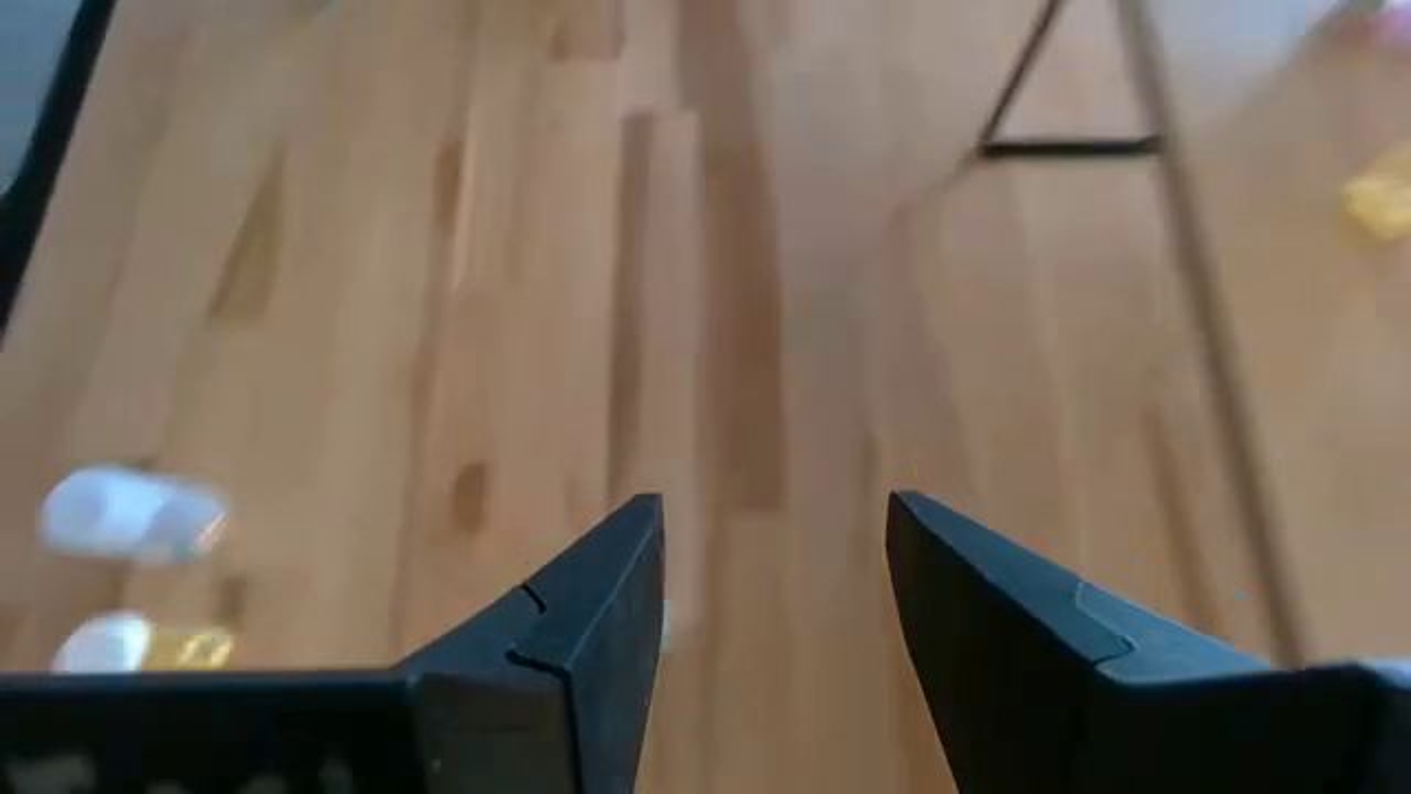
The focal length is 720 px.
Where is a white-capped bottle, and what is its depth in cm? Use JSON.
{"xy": [124, 514], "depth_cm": 28.4}
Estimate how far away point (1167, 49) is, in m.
0.429
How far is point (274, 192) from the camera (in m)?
0.398
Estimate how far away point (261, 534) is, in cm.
33.7
